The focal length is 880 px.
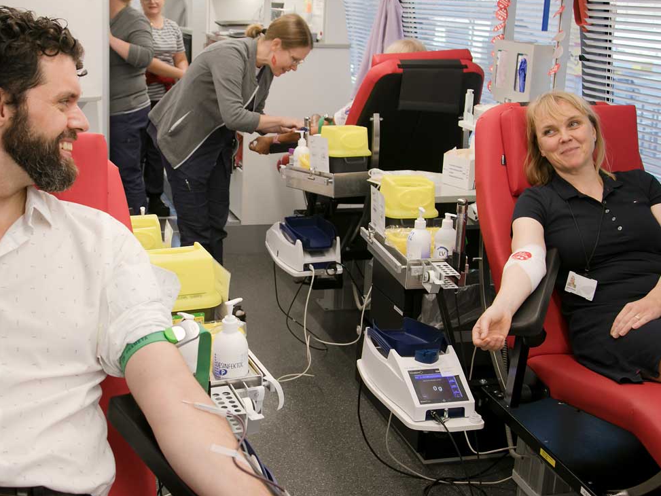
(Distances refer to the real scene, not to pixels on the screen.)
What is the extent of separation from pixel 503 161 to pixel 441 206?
797 mm

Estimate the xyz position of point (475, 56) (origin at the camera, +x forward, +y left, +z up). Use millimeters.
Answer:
(4848, -763, 1022)

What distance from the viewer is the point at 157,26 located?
214 inches

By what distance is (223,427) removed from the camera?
1436 mm

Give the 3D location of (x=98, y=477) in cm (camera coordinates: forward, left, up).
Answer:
(147, 40, -39)

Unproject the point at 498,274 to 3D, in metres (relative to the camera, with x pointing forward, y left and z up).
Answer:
(2.54, -0.47, -0.08)

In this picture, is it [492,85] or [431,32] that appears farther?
[431,32]

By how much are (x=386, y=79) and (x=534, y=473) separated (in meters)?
1.92

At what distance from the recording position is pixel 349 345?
3.88 m

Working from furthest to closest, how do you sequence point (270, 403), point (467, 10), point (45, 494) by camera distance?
point (467, 10)
point (270, 403)
point (45, 494)

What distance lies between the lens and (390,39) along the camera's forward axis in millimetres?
5471

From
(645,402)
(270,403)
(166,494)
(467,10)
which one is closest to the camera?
(645,402)

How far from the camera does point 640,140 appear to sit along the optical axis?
3387mm

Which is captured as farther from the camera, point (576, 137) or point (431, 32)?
point (431, 32)

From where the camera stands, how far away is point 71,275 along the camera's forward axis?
1.57 metres

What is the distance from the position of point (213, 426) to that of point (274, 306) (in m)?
2.89

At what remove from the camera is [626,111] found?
289 centimetres

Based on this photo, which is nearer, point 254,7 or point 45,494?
point 45,494

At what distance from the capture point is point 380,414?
129 inches

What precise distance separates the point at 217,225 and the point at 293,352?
68cm

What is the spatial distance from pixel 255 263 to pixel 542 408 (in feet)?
9.07

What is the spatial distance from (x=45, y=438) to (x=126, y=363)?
19 cm

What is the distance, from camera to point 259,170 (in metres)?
5.13
